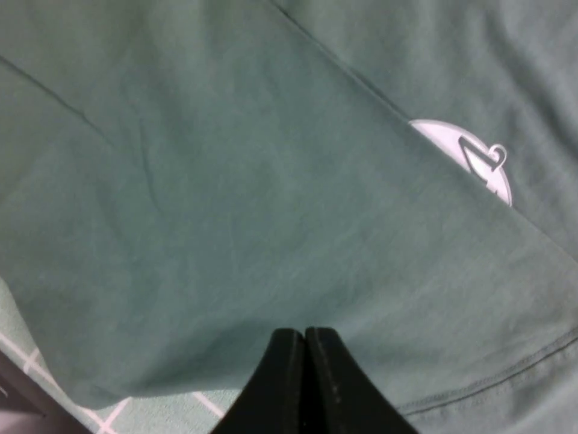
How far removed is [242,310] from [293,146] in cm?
8.0

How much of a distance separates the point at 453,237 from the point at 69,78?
0.648 feet

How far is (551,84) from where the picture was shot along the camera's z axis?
253 mm

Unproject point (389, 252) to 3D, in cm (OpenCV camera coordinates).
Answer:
(4.6, 1.6, 25.1)

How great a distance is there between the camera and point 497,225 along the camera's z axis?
251mm

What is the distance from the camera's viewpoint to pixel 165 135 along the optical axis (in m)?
0.257

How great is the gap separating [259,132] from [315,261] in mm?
65

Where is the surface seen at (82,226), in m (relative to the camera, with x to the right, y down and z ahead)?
(-0.099, 0.005, 0.261)

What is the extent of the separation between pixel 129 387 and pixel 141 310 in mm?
37

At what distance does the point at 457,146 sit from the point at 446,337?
88 mm

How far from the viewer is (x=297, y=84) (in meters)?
0.256

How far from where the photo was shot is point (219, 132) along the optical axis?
0.258 meters

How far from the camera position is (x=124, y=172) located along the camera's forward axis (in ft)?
0.854

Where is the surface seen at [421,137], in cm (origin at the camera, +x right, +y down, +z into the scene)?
(6.2, -3.7, 25.5)

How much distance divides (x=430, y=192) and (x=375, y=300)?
0.184ft

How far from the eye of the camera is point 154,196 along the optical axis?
25.6cm

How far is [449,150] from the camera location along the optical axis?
254mm

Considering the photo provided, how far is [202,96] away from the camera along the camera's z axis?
0.850 feet
